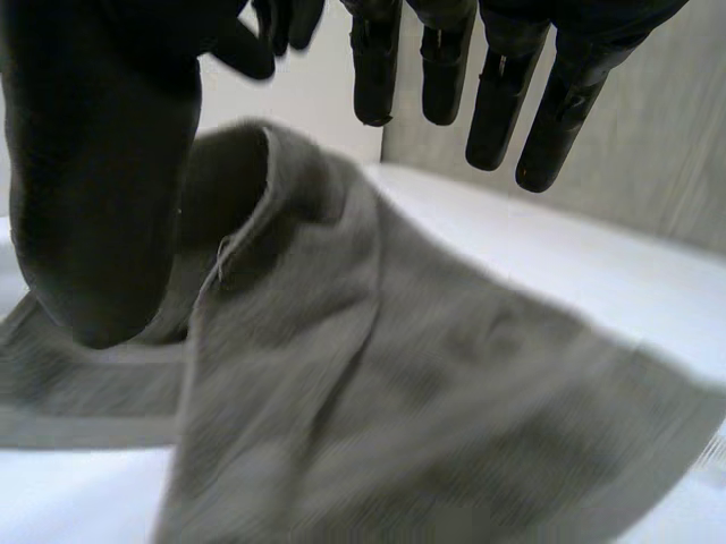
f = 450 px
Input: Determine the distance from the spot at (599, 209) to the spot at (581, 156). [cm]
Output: Roughly 8.6 cm in a straight line.
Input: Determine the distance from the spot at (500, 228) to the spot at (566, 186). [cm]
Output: Roughly 16.2 cm in a straight line.
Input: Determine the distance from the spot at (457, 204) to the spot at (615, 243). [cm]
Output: Roughly 24.3 cm in a straight line.
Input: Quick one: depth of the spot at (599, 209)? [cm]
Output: About 68.7 cm.
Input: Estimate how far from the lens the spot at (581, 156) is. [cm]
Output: Depth: 68.8 cm.
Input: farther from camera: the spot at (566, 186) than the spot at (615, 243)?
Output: Yes
